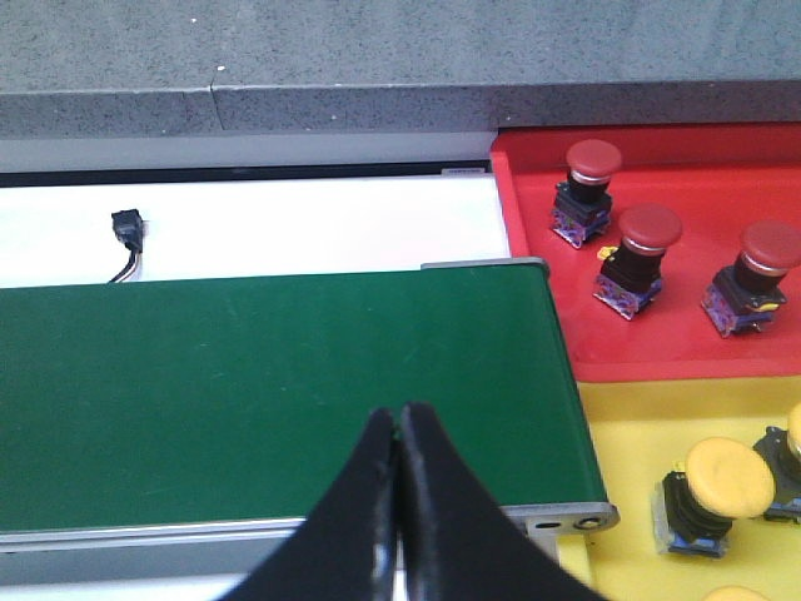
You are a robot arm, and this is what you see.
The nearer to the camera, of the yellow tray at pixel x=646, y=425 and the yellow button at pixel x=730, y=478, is the yellow button.
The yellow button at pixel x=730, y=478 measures 37 mm across.
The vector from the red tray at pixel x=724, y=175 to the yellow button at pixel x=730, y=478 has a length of 330 mm.
